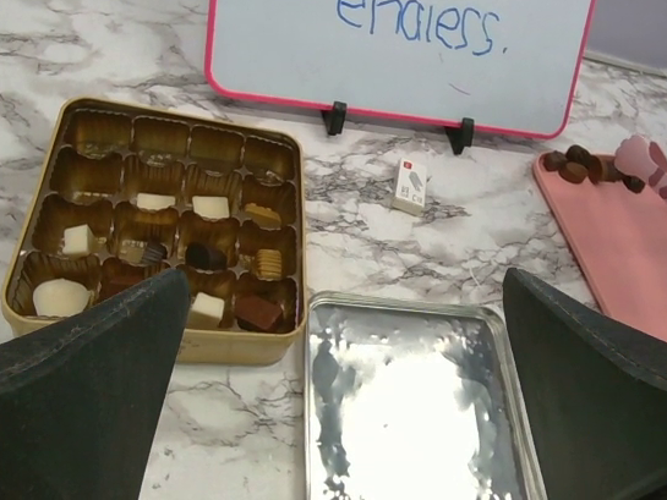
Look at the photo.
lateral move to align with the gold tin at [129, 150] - Left: 16.6 cm
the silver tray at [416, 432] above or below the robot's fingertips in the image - Below
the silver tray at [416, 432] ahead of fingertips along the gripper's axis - 4.9 cm
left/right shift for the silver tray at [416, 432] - Right: 4.3 cm
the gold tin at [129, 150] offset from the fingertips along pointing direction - 20.1 cm
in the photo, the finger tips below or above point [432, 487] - Above
